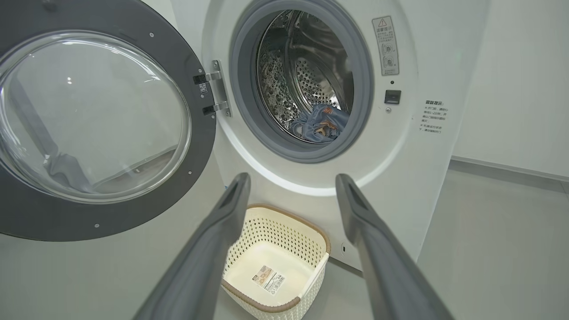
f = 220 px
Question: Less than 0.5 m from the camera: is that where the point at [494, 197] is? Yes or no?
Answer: No

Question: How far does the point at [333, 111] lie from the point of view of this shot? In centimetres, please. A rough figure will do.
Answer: 51 cm

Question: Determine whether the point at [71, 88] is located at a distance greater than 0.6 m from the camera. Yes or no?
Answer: No

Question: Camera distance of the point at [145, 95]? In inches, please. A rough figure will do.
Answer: 15 in

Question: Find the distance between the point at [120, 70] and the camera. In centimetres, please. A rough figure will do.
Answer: 34 cm

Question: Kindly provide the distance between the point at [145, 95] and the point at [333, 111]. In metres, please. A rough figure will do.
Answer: 0.38 m

